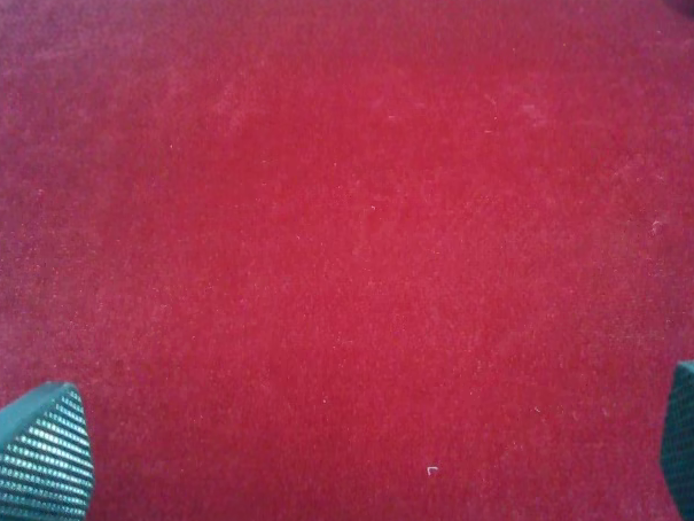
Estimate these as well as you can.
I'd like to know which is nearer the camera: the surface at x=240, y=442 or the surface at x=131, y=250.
the surface at x=240, y=442
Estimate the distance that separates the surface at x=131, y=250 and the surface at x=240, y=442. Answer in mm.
133 mm
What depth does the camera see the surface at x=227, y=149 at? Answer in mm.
442 mm
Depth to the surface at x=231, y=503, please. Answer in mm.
326 mm
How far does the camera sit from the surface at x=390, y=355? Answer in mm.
365 mm
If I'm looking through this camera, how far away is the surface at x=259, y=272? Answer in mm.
393 mm
